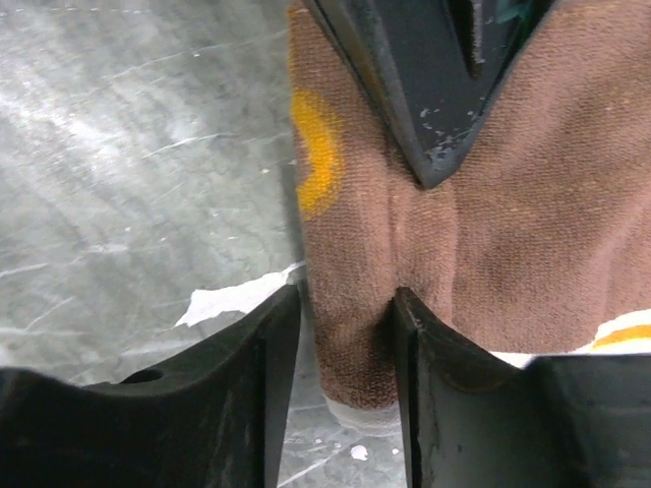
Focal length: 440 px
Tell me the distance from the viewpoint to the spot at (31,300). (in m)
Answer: ~0.144 meters
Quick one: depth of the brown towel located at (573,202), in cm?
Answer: ~13.7 centimeters
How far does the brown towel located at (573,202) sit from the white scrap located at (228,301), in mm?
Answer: ~119 millimeters
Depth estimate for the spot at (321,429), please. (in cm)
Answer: ~17.3 centimeters
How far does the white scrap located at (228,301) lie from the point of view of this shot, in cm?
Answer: ~15.3 centimeters
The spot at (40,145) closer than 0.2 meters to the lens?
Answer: yep
